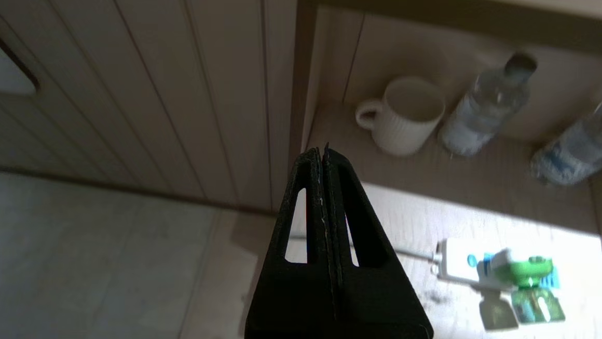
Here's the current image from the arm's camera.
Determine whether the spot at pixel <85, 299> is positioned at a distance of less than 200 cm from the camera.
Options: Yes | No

Yes

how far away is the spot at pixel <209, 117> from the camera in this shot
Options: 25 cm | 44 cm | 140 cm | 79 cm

79 cm

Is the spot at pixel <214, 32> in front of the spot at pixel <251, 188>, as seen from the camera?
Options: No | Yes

Yes

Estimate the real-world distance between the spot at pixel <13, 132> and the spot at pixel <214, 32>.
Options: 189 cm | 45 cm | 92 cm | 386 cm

92 cm

